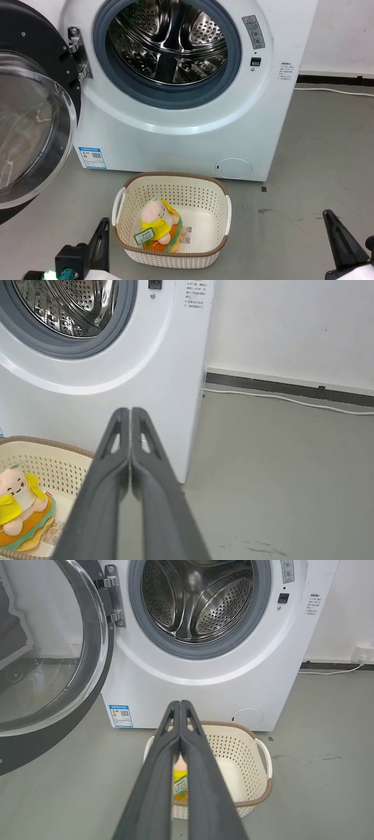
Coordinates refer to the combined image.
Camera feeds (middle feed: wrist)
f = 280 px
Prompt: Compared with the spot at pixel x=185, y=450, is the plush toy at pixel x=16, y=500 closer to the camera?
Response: yes

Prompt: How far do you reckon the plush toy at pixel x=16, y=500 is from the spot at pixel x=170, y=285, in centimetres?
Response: 48.1

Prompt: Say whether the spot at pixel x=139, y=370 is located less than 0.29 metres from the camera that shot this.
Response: no

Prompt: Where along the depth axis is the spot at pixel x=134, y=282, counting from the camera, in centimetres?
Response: 45.7

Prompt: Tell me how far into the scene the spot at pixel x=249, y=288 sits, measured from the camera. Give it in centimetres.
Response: 92.8

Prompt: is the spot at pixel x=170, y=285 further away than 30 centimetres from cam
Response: yes

